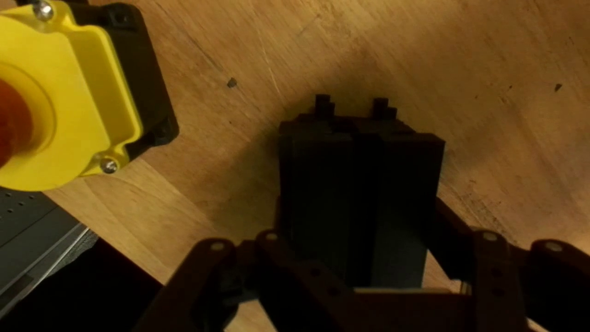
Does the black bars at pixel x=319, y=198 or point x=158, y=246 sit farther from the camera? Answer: point x=158, y=246
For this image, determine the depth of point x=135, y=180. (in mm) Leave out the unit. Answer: 227
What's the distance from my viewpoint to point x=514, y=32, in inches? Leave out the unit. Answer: 7.5
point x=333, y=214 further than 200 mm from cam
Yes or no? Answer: No.
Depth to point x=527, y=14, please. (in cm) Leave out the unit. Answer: 18.7
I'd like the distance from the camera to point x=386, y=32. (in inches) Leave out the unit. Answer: 7.5
